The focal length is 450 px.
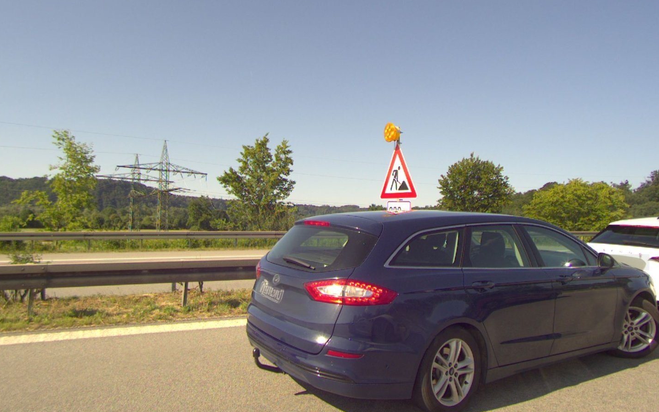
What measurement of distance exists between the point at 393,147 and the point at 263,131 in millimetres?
19918

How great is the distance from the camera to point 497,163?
128 feet

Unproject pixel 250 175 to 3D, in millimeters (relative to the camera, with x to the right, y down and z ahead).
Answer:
(-4798, -1757, 27189)

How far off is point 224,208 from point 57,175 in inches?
380

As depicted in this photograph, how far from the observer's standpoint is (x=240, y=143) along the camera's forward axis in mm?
27304

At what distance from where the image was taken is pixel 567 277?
14.0 feet

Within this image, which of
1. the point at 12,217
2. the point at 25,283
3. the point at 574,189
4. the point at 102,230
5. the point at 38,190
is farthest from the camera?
the point at 574,189

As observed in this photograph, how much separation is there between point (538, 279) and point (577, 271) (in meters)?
0.67

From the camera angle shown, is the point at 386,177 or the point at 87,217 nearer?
the point at 386,177

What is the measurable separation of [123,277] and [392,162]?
5351 millimetres

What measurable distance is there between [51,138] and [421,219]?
22.8 metres

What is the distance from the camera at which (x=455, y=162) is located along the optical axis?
40.6 metres

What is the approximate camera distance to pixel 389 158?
359 inches

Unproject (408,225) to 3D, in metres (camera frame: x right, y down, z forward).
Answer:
(0.60, 0.14, 3.53)

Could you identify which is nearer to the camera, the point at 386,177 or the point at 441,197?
the point at 386,177

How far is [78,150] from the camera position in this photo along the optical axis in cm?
2074

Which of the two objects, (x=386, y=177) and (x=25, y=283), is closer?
(x=25, y=283)

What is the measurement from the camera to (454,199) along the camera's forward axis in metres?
41.0

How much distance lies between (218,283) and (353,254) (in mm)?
7351

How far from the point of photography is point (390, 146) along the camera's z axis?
9088 mm

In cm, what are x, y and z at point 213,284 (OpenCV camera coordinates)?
(-256, 165, 974)

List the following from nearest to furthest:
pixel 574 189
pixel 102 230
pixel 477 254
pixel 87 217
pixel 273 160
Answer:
1. pixel 477 254
2. pixel 102 230
3. pixel 87 217
4. pixel 273 160
5. pixel 574 189

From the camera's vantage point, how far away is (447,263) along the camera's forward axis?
3.61m
